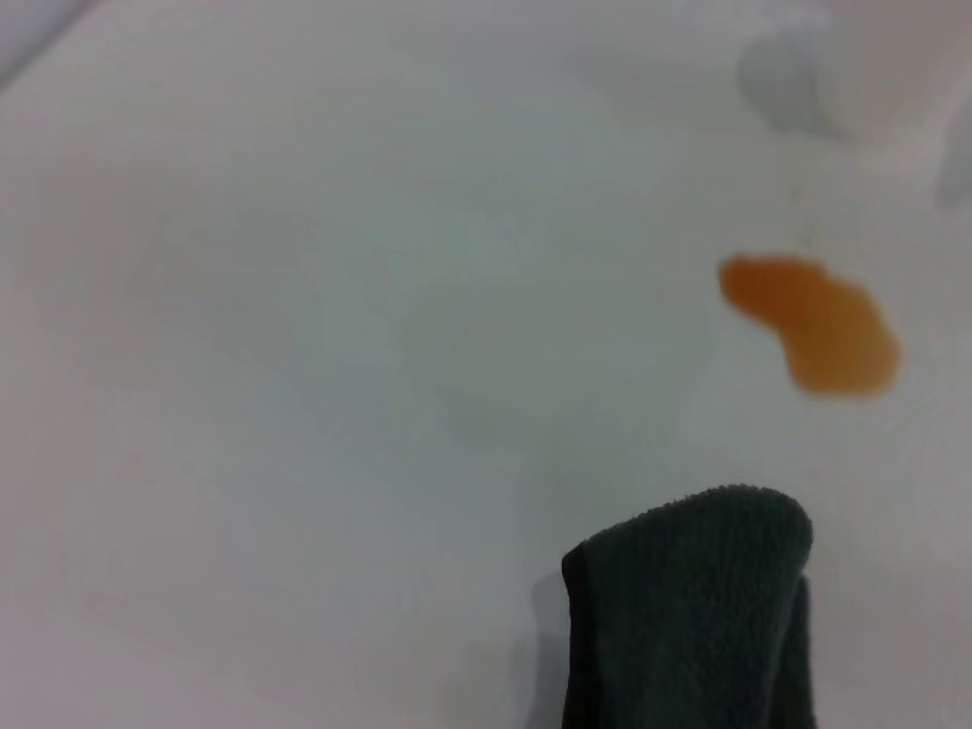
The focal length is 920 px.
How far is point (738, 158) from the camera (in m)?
0.36
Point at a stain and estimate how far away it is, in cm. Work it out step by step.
Location: (842, 348)
Opposite edges: (764, 257), (878, 393)
Span in pixels = sqrt((878 - 764)^2 + (393 - 257)^2) = 177 px
Physical span ≈ 6.3 cm
Depth = focal length * physical span / span in pixels = 920 * 6.3 / 177 = 32.7 cm
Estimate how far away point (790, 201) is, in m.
0.35
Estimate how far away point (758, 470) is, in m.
0.28
